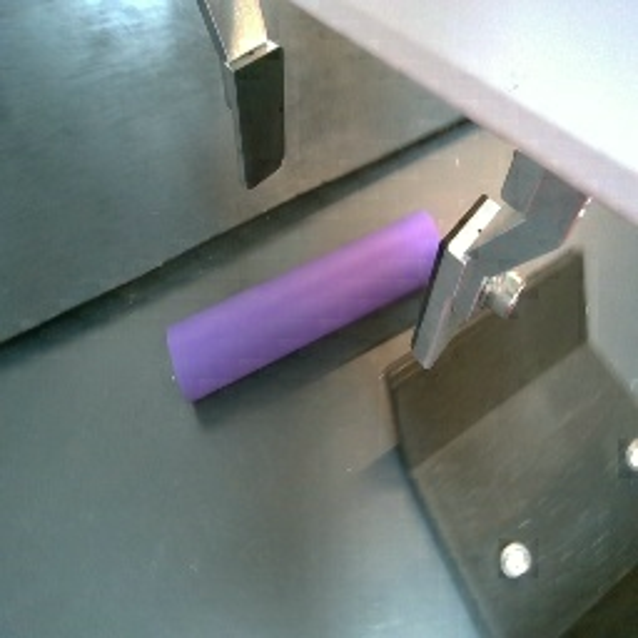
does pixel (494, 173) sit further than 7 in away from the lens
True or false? true
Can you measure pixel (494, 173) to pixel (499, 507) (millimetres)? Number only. 183
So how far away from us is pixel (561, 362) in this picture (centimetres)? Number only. 21
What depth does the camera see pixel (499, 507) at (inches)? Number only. 7
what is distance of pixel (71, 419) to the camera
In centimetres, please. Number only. 21
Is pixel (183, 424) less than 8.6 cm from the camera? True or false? false
